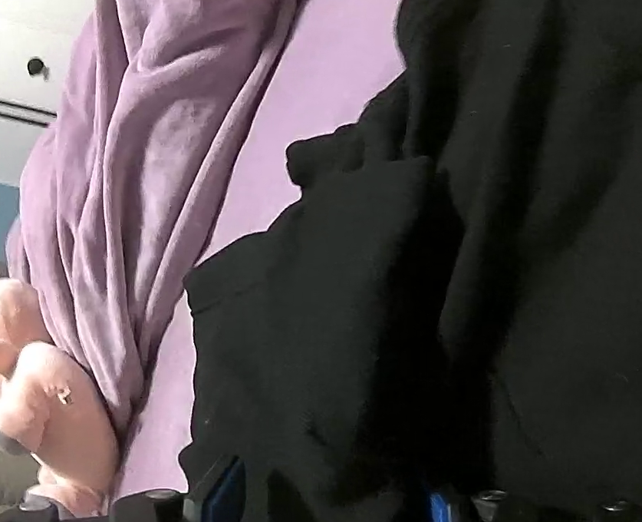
Question: How far apart are pixel column 8, row 213 and pixel column 373, row 346 in real space, point to point?
Answer: 2705 mm

Question: Please report the distance between the lens and pixel column 462, row 55.
Answer: 178 mm

Question: distance camera pixel column 617, row 517
Answer: 79 mm

Question: Pick the nearer of pixel column 141, row 426 and pixel column 616, row 305.
Answer: pixel column 616, row 305

Question: distance from pixel column 616, row 305 to pixel column 617, row 517?
Answer: 43 mm

Question: How far is pixel column 498, row 61 from me, looking through this camera?
Answer: 151 mm

Question: How far does pixel column 373, row 346 lie from the point of view of this shot?
Answer: 131 mm

Question: If I'm looking through this camera, how far away is pixel column 8, row 213?
Answer: 2399 mm

